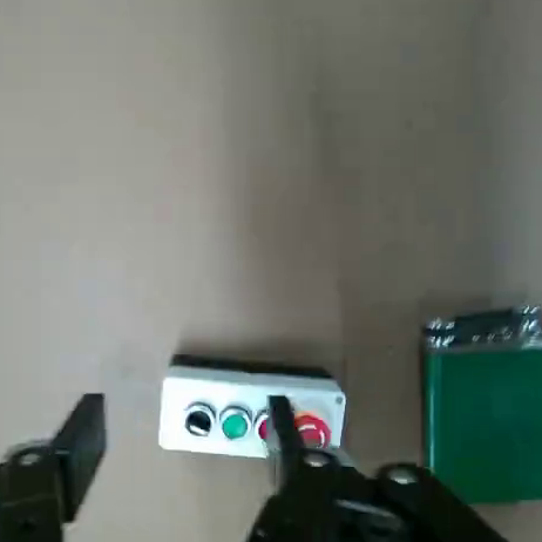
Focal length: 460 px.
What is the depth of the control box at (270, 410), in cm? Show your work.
Actual size: about 17.0 cm
Endpoints: (161, 400), (343, 417)
Size in pixels = sqrt((343 - 161)^2 + (417 - 400)^2) = 183 px
Depth = focal length * actual size / size in pixels = 460 * 17.0 / 183 = 42.7 cm
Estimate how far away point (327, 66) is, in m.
0.447
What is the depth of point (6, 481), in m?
0.098
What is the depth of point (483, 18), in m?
0.440
